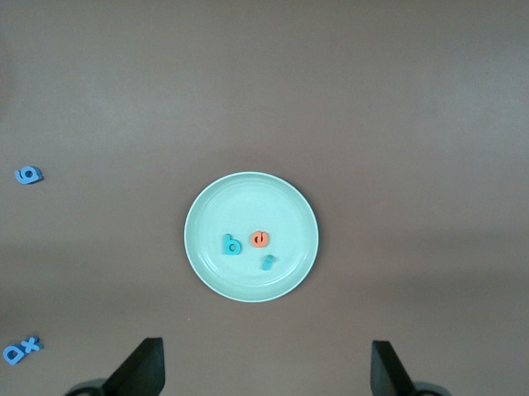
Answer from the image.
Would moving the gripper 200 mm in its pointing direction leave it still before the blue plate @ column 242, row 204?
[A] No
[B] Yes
B
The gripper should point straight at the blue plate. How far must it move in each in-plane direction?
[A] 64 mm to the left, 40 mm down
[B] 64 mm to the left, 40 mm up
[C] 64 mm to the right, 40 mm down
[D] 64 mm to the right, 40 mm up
B
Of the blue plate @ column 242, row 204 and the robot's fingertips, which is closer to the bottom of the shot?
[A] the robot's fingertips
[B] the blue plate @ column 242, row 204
A
